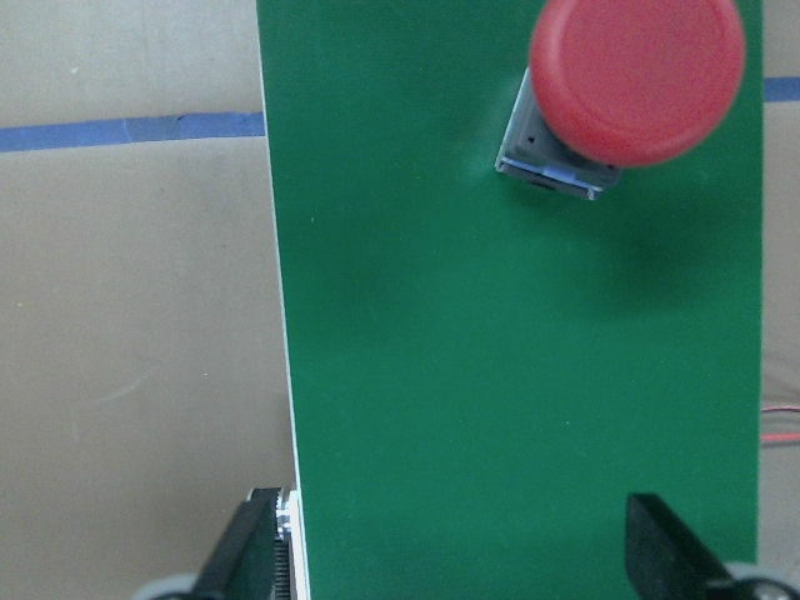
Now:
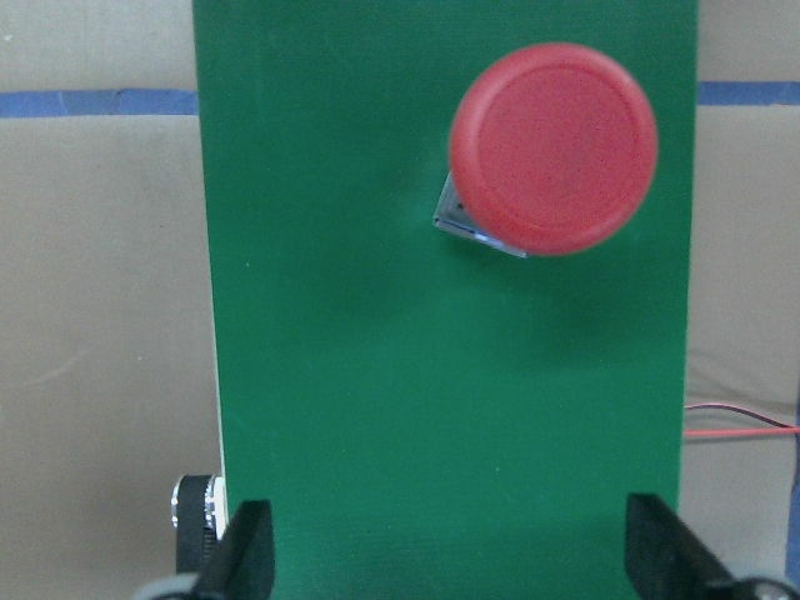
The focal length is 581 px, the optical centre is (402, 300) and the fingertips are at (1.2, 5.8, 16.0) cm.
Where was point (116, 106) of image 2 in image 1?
[178, 131]
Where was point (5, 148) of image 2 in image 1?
[74, 176]
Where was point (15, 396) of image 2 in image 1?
[89, 414]
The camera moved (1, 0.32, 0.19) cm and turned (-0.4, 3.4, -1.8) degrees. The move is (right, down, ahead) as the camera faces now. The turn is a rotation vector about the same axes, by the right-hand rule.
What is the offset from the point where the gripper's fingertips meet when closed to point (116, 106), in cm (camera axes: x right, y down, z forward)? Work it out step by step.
Match in image 1: (178, 131)
Lens distortion: small
With the camera's turn undone = (178, 131) rotated by (0.4, -3.4, 1.8) degrees = (143, 115)
Shift in x = 143 - 116 = 27 px
Pixels from centre = 143 - 402 = -259 px
Depth = (focal length · move right - pixels from centre · move ahead) / shift = (581 · 1 - (-259) · 0.19) / 27 = (581 - (-49.21)) / 27 = 630.21 / 27 = 23.3 cm
Right of the camera = (x - centre x) · depth / focal length = (116 - 402) · 23.3 / 581 = -11.5 cm
Down from the camera = (y - centre y) · depth / focal length = (106 - 300) · 23.3 / 581 = -7.8 cm
Offset = (right, down, depth) - fingertips = (-11.5, -7.8, 23.3) - (1.2, 5.8, 16.0) = (-12.7, -13.6, 7.3) cm
Would the fingertips close on that exact spot? no
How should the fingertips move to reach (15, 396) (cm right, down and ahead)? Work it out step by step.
Match in image 1: (89, 414)
Lens distortion: small
With the camera's turn undone = (89, 414) rotated by (0.4, -3.4, 1.8) degrees = (40, 403)
Shift in x = 40 - 15 = 25 px
Pixels from centre = 40 - 402 = -362 px
Depth = (focal length · move right - pixels from centre · move ahead) / shift = (581 · 1 - (-362) · 0.19) / 25 = (581 - (-68.78)) / 25 = 649.78 / 25 = 26.0 cm
Right of the camera = (x - centre x) · depth / focal length = (15 - 402) · 26.0 / 581 = -17.3 cm
Down from the camera = (y - centre y) · depth / focal length = (396 - 300) · 26.0 / 581 = 4.3 cm
Offset = (right, down, depth) - fingertips = (-17.3, 4.3, 26.0) - (1.2, 5.8, 16.0) = (-18.5, -1.5, 10.0) cm
Would the fingertips close on that exact spot? no
